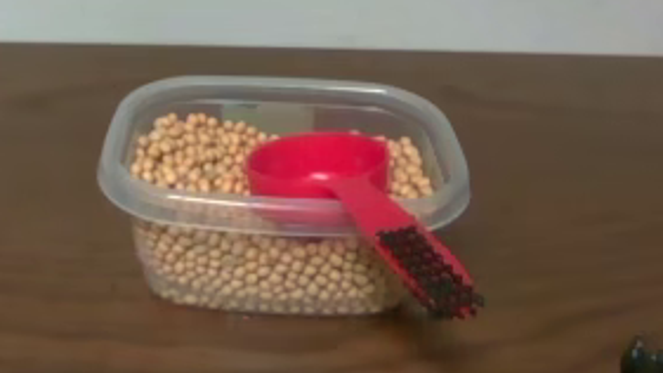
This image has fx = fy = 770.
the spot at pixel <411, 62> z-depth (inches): 23.9
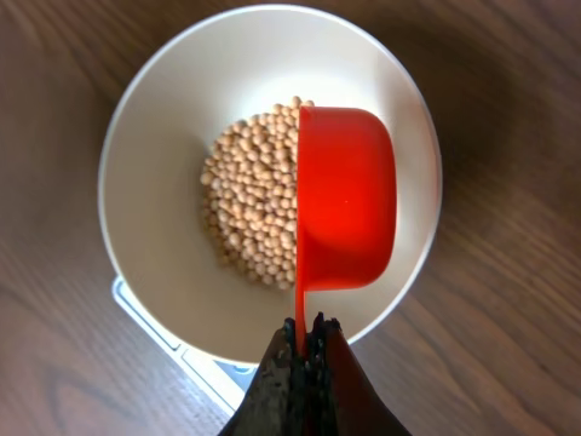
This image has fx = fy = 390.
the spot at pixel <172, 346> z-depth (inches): 11.4
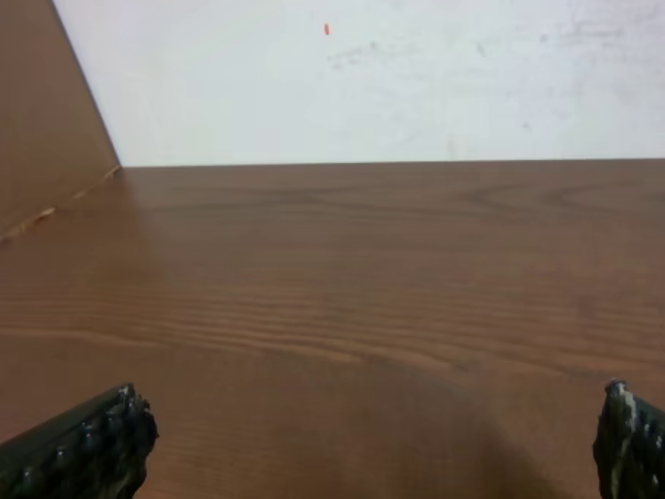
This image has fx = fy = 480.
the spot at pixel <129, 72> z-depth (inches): 25.3
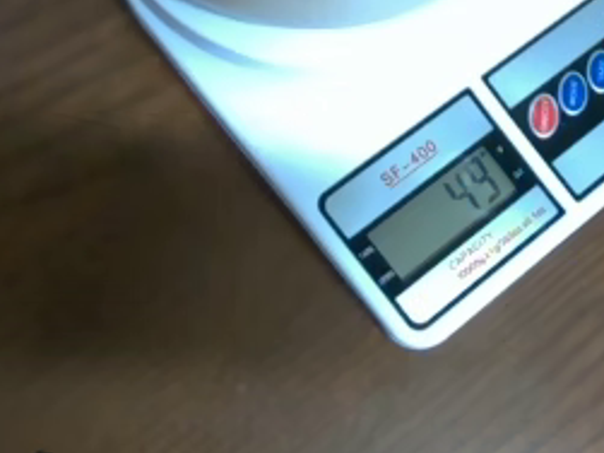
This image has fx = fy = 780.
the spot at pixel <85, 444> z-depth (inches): 10.5
